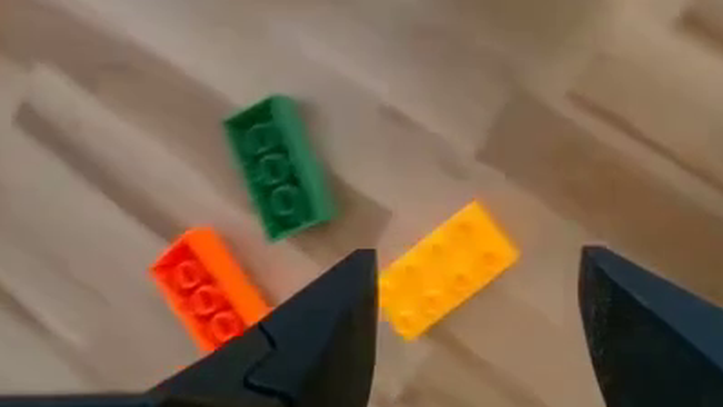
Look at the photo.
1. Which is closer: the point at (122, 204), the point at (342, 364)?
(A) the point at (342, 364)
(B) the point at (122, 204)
A
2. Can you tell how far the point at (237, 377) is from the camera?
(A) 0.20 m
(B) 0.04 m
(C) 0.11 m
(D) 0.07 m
D
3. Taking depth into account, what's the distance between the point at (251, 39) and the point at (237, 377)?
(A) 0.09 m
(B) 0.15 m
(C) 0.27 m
C
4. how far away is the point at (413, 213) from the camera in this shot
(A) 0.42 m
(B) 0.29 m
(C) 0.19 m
B
